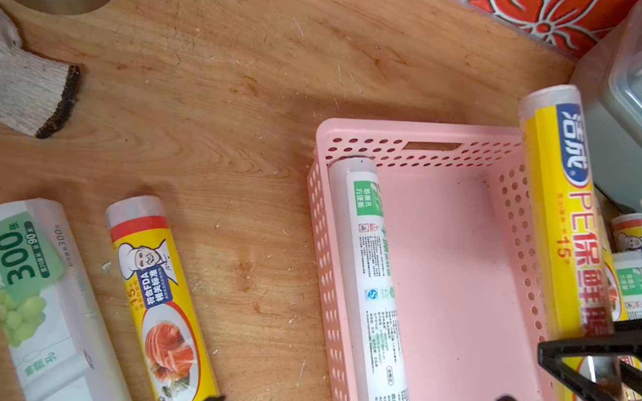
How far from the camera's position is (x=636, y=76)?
0.364 m

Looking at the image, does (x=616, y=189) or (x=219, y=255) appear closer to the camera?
(x=219, y=255)

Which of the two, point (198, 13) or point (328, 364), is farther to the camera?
point (198, 13)

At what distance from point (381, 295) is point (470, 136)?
0.168 metres

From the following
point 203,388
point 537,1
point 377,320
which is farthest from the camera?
point 537,1

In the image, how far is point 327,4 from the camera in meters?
0.434

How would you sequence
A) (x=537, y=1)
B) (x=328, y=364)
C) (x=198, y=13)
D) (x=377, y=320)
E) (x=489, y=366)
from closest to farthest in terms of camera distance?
(x=377, y=320), (x=328, y=364), (x=489, y=366), (x=198, y=13), (x=537, y=1)

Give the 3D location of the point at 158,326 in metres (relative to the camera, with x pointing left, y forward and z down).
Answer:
(0.113, 0.251, 0.084)

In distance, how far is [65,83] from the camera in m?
0.311

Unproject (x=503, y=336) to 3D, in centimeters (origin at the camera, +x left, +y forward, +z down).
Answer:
(-20.3, 35.5, 14.2)

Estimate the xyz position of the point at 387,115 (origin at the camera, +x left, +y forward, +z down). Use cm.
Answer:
(-8.1, 40.8, -9.4)

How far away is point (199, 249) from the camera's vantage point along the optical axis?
31.0 centimetres

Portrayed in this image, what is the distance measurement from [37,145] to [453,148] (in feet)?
1.214

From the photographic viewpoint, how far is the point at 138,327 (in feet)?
0.838

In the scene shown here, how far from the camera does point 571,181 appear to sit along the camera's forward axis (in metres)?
0.226

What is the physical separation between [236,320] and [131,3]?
0.305m

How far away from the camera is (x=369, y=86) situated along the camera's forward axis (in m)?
0.413

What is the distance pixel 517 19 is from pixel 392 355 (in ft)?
1.749

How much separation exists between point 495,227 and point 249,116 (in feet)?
1.007

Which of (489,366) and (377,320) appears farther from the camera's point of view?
(489,366)

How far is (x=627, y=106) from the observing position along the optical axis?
1.209 feet

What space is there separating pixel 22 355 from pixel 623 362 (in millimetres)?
376

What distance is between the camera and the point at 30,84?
0.304m
